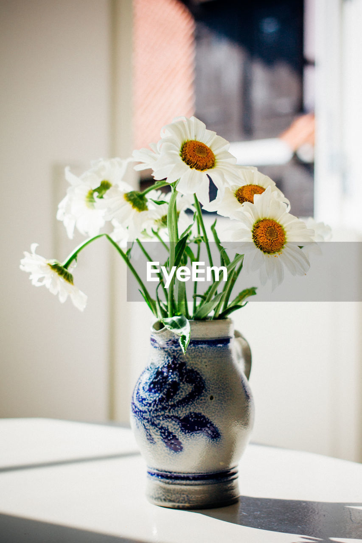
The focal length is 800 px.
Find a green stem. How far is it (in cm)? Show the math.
Pixel: (172, 244)
Opposite edges: (170, 316), (172, 183)
Size in pixels = sqrt((172 - 170)**2 + (316 - 183)**2) = 133 px
Real size ~ 11.2 cm
Distance = focal length * real size / size in pixels = 800 * 11.2 / 133 = 67.4 cm
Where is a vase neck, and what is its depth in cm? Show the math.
Pixel: (197, 329)
Opposite edges: (151, 333), (232, 328)
Size in pixels = sqrt((232 - 151)**2 + (333 - 328)**2) = 81 px
Real size ~ 7.0 cm
Distance = focal length * real size / size in pixels = 800 * 7.0 / 81 = 69.1 cm
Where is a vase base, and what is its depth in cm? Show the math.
Pixel: (192, 490)
Opposite edges: (146, 490), (237, 490)
Size in pixels = 237 - 146 = 91 px
Real size ~ 7.7 cm
Distance = focal length * real size / size in pixels = 800 * 7.7 / 91 = 67.7 cm
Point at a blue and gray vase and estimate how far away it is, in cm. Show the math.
Pixel: (195, 415)
Opposite edges: (186, 508), (201, 321)
Size in pixels = sqrt((201 - 186)**2 + (508 - 321)**2) = 188 px
Real size ~ 15.8 cm
Distance = focal length * real size / size in pixels = 800 * 15.8 / 188 = 67.2 cm
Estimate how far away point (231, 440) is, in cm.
67.1
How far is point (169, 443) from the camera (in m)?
0.664
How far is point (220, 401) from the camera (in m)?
0.668
